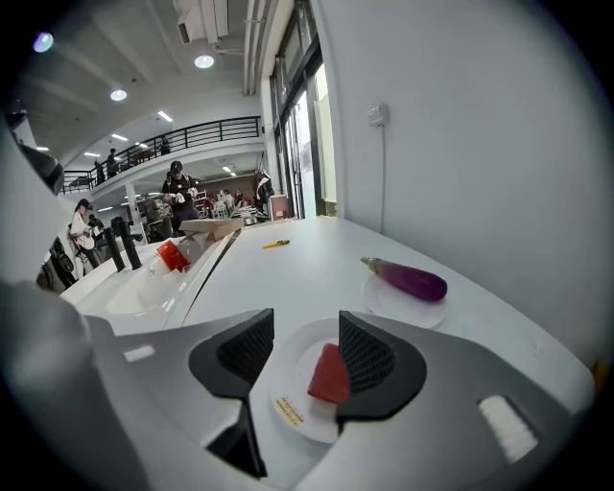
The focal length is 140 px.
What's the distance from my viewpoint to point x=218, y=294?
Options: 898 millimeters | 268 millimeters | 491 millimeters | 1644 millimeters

268 millimeters

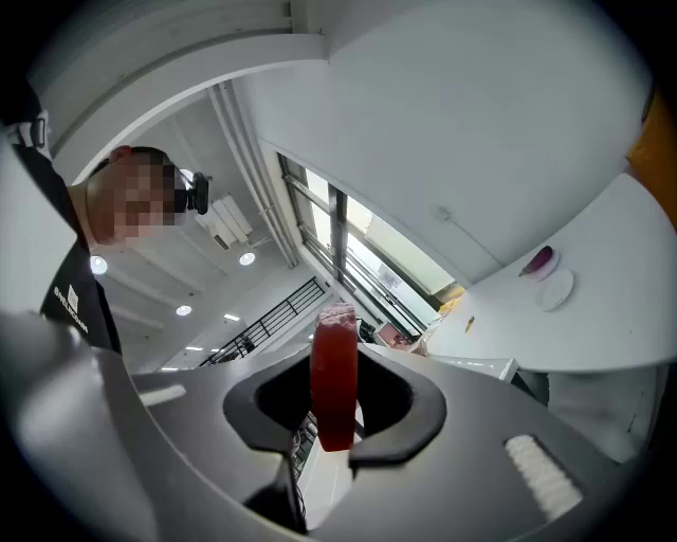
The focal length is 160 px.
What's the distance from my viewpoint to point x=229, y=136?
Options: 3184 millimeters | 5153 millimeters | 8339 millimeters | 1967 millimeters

1967 millimeters

